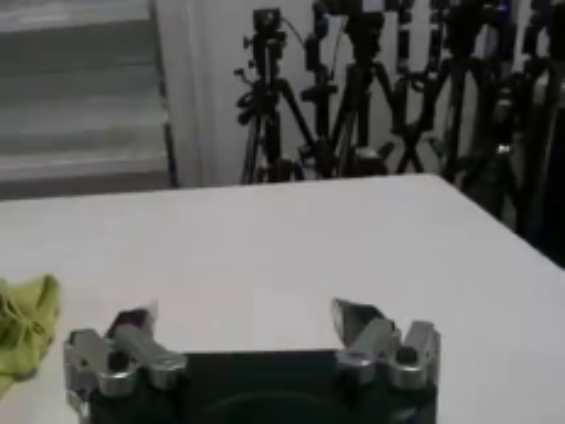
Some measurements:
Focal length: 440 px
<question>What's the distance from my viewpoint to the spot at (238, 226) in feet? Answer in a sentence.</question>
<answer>In camera coordinates, the spot at (238, 226) has a depth of 1.8 feet.</answer>
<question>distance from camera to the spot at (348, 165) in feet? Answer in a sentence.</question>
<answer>The z-distance from the camera to the spot at (348, 165) is 4.2 feet.</answer>
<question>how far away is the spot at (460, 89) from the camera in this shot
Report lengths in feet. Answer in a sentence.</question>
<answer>In this image, the depth of the spot at (460, 89) is roughly 4.1 feet.</answer>
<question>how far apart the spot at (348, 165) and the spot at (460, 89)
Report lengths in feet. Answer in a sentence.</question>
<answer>In the real scene, the spot at (348, 165) and the spot at (460, 89) are separated by 1.2 feet, point to point.</answer>
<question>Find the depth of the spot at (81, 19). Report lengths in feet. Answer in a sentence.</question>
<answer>The distance between the lens and the spot at (81, 19) is 3.3 feet.</answer>
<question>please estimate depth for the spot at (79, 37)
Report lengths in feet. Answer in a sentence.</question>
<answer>The z-distance from the camera to the spot at (79, 37) is 4.4 feet.</answer>
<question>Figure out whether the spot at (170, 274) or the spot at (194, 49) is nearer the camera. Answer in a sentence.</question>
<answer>Measured from the camera, the closer of the spot at (194, 49) and the spot at (170, 274) is the spot at (170, 274).</answer>
